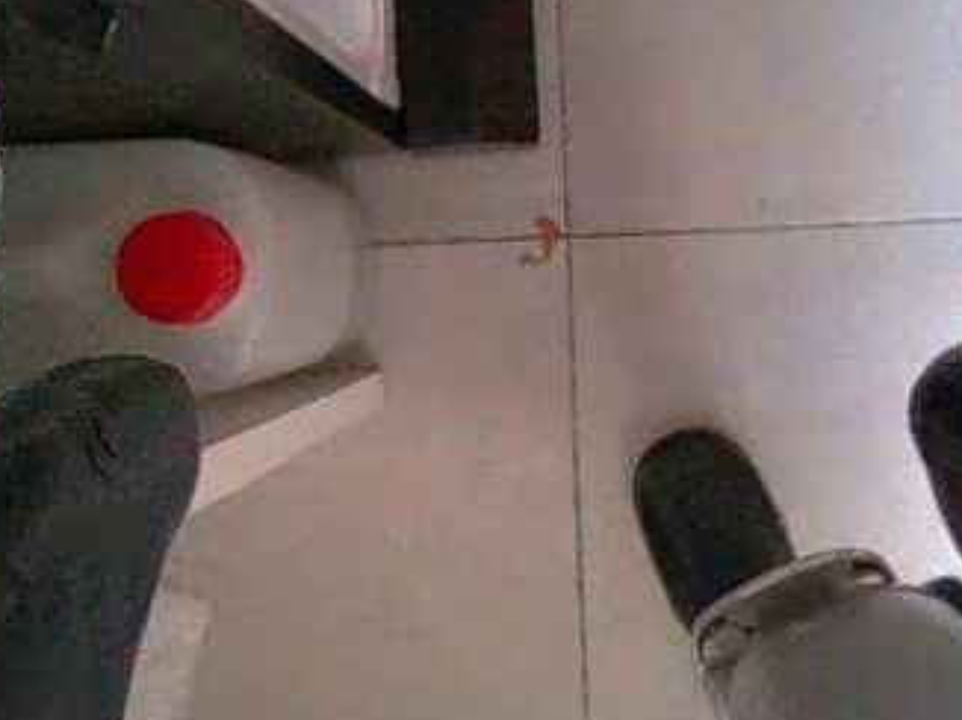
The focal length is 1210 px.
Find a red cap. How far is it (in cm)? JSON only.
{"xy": [175, 267], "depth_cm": 45.9}
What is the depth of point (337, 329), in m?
0.60
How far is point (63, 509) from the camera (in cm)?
7.6
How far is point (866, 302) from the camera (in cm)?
64.6
